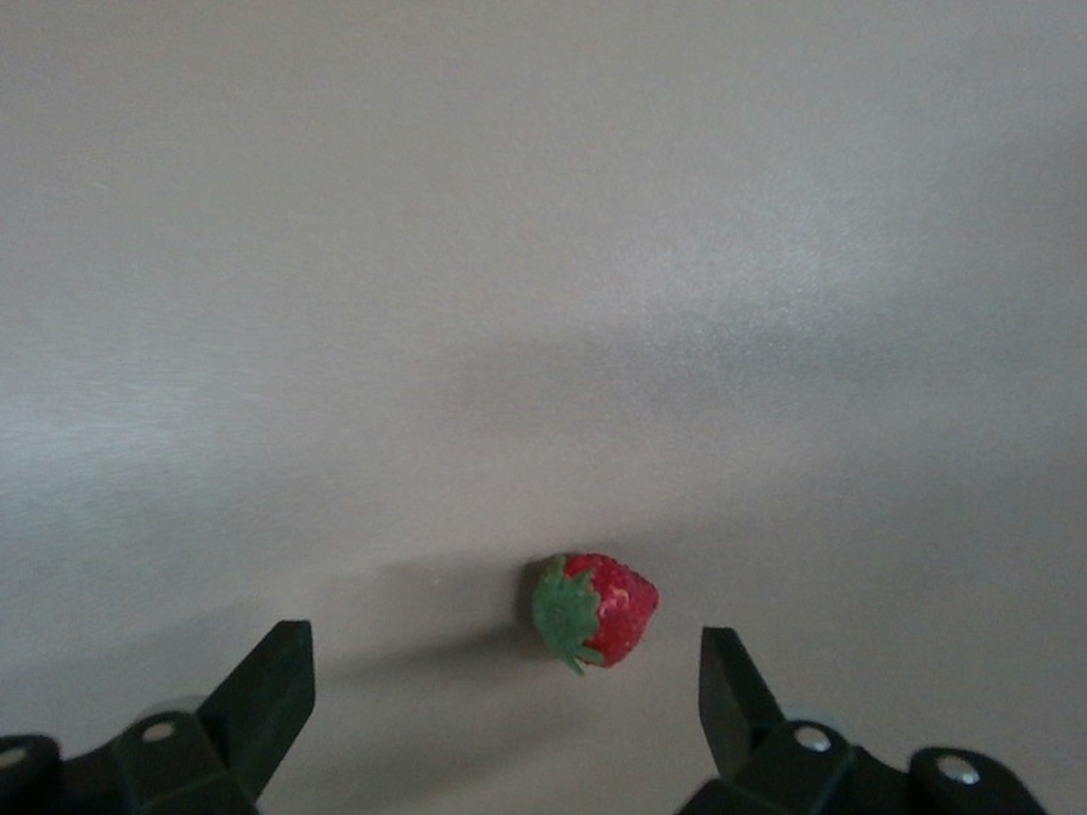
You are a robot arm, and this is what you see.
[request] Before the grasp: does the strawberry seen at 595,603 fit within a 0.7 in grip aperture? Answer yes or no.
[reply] no
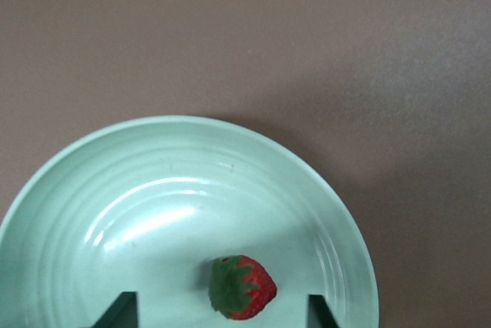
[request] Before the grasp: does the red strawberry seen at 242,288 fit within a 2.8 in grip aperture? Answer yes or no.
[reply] yes
